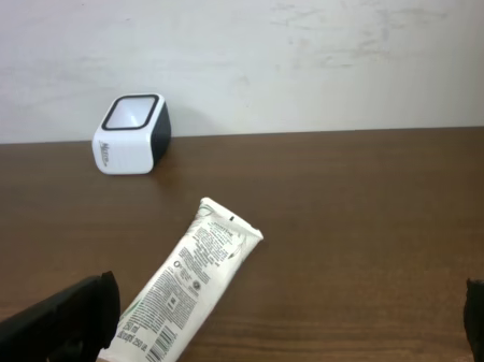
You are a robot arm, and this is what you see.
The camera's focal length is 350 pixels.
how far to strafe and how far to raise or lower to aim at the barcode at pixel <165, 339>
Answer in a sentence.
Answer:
Translate 8.3 centimetres left and 13.8 centimetres down.
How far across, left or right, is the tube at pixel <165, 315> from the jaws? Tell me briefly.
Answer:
Something like 8.6 centimetres left.
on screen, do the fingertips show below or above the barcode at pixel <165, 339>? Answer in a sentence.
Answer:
The fingertips appear above the barcode at pixel <165, 339> in the camera image.
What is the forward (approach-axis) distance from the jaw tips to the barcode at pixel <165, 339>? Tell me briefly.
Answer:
Approx. 9.9 centimetres.
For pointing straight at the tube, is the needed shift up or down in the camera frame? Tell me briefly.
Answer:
In the picture, down.
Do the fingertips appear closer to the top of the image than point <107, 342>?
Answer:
Yes.
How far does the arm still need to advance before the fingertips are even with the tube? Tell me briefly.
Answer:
The tube: 11.3 centimetres.
